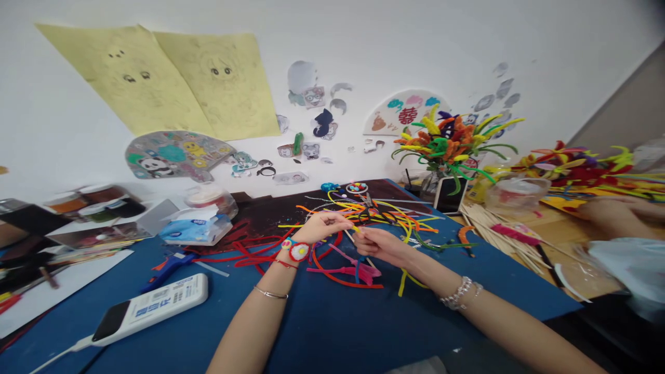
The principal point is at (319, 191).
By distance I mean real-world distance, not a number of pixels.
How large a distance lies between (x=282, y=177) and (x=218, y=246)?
1.199 feet

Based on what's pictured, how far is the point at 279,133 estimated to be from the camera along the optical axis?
1.772ft

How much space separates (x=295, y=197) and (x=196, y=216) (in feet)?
1.087

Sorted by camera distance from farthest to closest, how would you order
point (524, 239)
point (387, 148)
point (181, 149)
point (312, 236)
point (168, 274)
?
point (387, 148), point (181, 149), point (524, 239), point (168, 274), point (312, 236)

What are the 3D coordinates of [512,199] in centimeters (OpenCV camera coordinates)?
(56.9, 3.3, 48.5)

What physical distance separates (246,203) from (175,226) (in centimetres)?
24.8

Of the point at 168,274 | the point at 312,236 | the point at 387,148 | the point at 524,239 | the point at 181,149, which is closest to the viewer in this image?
the point at 312,236

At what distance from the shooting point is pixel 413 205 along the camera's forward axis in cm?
54.3

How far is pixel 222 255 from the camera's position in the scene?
40.6 cm

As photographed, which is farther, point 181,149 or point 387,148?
point 387,148

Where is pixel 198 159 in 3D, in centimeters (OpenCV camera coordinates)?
(-40.4, -13.7, 54.4)

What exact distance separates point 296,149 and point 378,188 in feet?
1.219

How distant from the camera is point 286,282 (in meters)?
0.266

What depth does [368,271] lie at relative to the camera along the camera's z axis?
1.071ft

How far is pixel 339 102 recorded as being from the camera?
514 millimetres

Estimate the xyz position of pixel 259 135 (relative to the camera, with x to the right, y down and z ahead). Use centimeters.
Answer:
(-19.7, -23.9, 53.5)

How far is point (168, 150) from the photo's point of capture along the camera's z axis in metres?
0.510

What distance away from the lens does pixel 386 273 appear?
333mm

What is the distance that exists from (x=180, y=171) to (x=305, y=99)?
517mm

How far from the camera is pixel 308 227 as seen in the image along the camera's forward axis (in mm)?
315

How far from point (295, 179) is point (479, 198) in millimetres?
691

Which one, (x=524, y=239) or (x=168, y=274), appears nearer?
(x=168, y=274)
